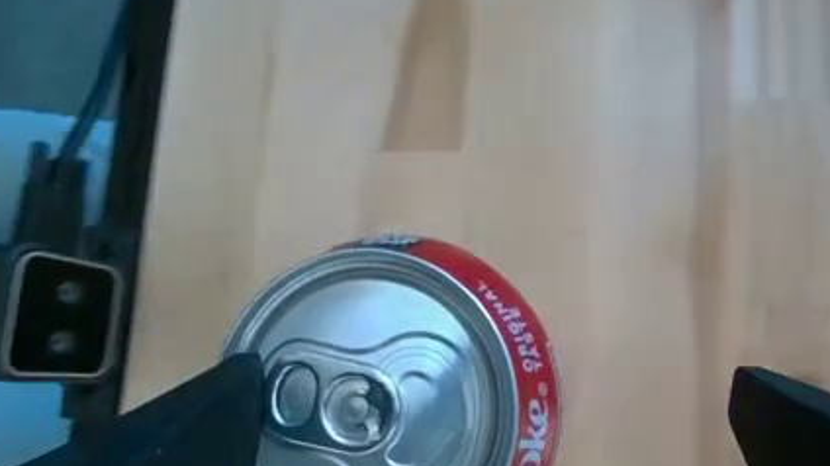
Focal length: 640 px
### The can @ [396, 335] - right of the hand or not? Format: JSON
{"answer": false}

